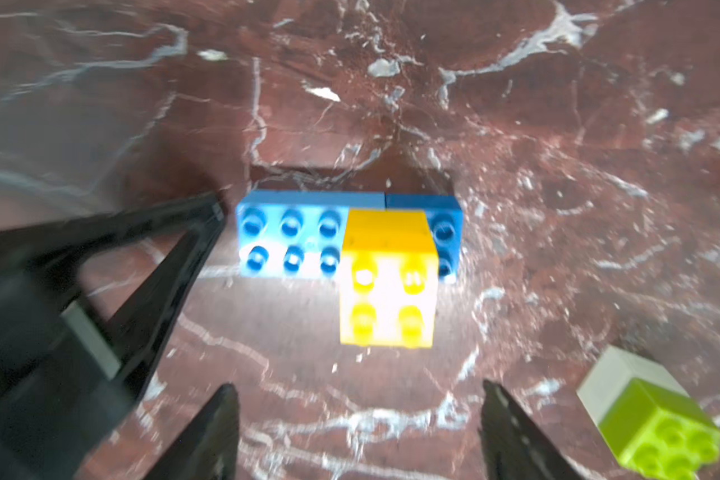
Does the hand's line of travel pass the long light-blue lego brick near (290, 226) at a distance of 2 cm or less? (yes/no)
no

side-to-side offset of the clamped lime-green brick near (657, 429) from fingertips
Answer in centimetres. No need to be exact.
right by 13 cm

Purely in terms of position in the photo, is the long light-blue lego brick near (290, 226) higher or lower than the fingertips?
higher

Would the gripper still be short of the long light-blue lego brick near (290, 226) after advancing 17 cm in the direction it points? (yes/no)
no

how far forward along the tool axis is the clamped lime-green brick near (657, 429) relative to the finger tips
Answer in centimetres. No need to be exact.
4 cm

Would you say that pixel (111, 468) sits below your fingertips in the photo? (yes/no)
yes

